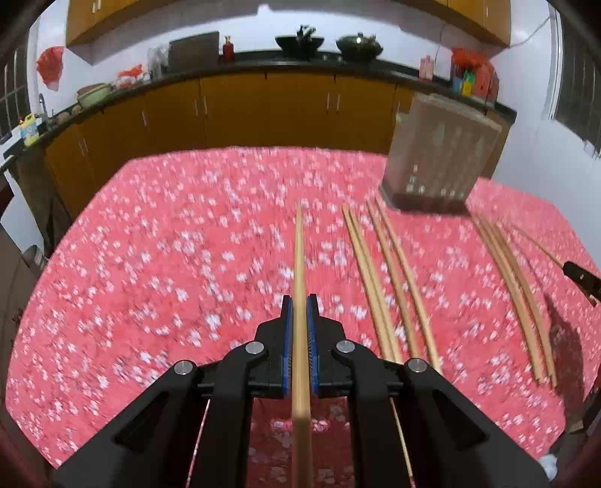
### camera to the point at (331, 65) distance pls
38.4 in

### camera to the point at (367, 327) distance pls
6.4 in

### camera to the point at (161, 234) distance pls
8.7 in

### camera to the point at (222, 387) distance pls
2.1 in

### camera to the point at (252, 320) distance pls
6.5 in

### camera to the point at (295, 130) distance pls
49.6 in

